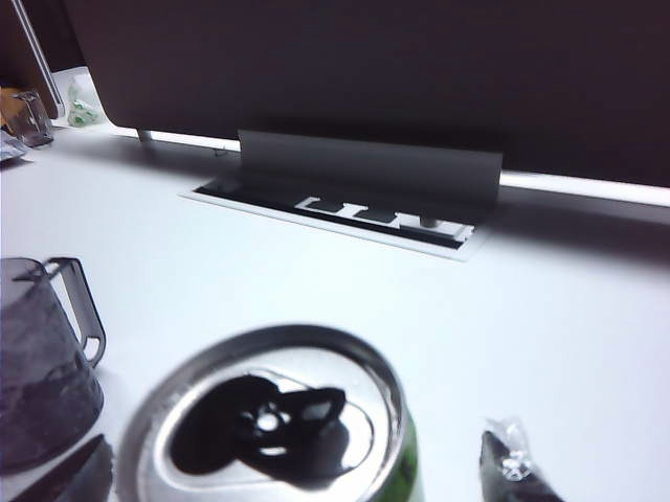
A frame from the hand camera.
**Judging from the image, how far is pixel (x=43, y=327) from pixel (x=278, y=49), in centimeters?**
42.9 centimeters

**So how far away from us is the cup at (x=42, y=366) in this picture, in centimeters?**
25.2 centimeters

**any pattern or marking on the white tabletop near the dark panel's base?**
There's a dark rectangular strip with a pale border and some black shapes inside it.

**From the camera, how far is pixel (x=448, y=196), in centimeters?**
48.8 centimeters

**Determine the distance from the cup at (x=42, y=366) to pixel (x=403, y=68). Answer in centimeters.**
40.1 centimeters

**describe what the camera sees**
A drink can seen from above up close on a white table, with a dark mug on the left, a dark panel across the back and a few items in the far left corner.

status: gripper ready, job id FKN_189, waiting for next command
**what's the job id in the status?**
FKN_189

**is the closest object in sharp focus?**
no, it's a bit blurry

